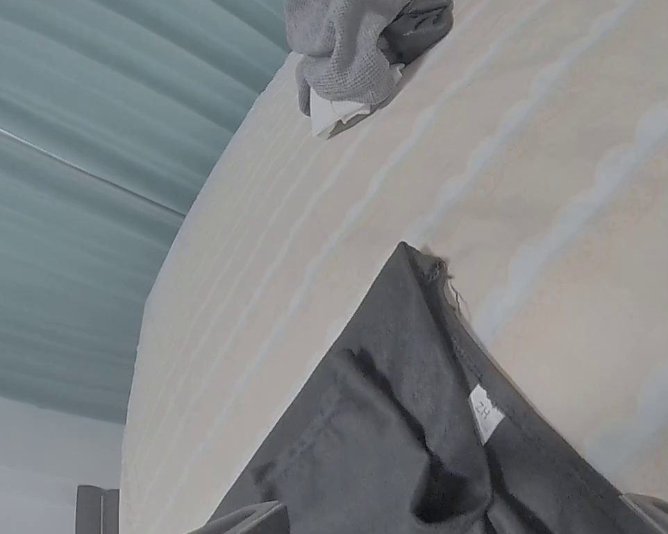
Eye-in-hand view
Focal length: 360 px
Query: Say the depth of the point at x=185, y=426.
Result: 45.7 centimetres
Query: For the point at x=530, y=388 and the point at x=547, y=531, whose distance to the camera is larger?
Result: the point at x=530, y=388
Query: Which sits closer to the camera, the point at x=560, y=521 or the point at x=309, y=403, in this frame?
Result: the point at x=560, y=521
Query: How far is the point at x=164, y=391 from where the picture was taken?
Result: 62.6 centimetres
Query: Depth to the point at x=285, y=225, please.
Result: 39.1 centimetres
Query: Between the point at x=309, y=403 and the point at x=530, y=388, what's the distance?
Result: 13.8 centimetres
